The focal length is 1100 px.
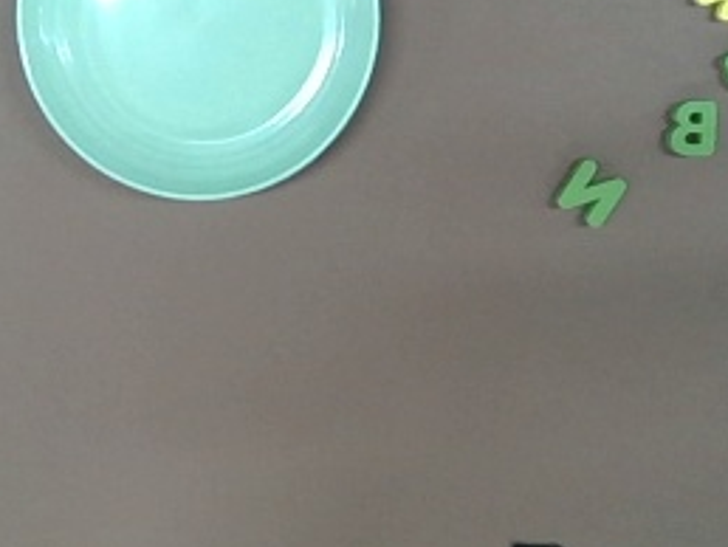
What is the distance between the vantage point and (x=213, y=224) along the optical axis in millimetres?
636

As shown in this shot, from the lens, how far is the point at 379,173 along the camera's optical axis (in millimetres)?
636

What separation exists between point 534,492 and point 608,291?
0.429ft

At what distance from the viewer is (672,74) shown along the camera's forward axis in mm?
634

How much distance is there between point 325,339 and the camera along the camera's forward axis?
656 millimetres

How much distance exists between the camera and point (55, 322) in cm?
64.3

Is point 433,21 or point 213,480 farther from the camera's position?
point 213,480

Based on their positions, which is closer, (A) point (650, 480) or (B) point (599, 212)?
(B) point (599, 212)

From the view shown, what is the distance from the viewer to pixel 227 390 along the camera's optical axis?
0.660m

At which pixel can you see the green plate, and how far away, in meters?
(196, 12), 0.604 meters

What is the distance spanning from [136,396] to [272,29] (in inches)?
9.19

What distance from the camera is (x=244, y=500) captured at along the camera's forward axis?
2.219 feet

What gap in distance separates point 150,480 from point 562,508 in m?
0.251

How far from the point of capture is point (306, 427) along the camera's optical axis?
0.668 metres

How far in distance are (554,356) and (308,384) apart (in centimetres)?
14.7

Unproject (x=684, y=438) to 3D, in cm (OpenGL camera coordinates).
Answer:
(19.0, -9.8, -68.5)

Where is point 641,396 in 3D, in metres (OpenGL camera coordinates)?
(0.164, -0.072, -0.677)
